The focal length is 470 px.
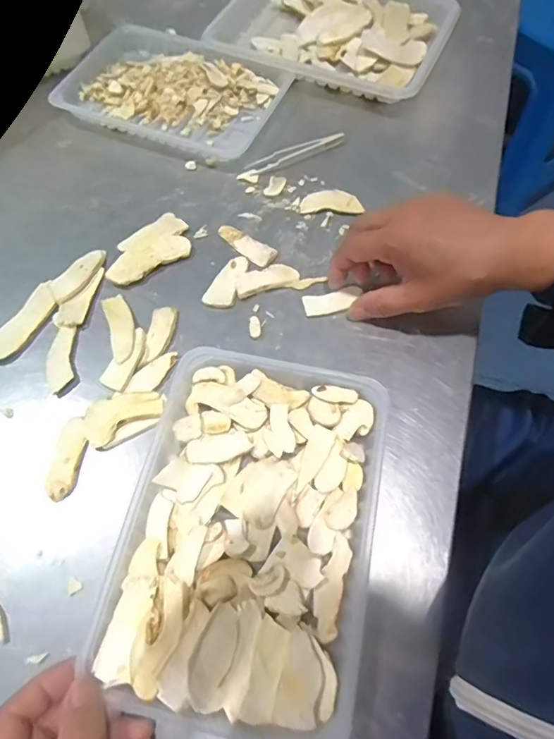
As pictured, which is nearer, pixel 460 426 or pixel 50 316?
pixel 460 426

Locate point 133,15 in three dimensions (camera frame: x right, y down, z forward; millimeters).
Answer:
(-183, -451, 604)

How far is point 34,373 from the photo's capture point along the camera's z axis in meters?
0.39

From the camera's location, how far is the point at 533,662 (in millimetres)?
198

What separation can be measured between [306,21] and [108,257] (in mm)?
394

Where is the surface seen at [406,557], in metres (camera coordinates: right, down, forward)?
(0.092, 0.134, 0.339)

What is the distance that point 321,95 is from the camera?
1.798 ft

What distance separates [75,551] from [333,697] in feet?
0.62

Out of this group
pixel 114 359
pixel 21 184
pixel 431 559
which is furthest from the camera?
pixel 21 184

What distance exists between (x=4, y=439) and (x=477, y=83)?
601 mm

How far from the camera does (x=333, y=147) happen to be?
49.7cm

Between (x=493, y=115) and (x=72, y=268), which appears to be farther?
(x=493, y=115)

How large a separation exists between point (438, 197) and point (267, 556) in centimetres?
28.5

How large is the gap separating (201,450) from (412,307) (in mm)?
197

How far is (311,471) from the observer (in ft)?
1.11

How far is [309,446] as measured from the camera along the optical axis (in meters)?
0.35

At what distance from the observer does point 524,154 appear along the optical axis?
1.30 m

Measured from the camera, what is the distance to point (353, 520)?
0.33 meters

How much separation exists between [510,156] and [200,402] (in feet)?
4.42

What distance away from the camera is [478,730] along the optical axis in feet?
0.68

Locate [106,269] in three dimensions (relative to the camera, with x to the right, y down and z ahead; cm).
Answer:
(-15.4, -9.1, 43.0)

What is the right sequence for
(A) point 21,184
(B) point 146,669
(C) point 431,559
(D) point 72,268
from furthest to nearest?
1. (A) point 21,184
2. (D) point 72,268
3. (C) point 431,559
4. (B) point 146,669

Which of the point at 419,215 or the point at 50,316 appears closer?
the point at 419,215
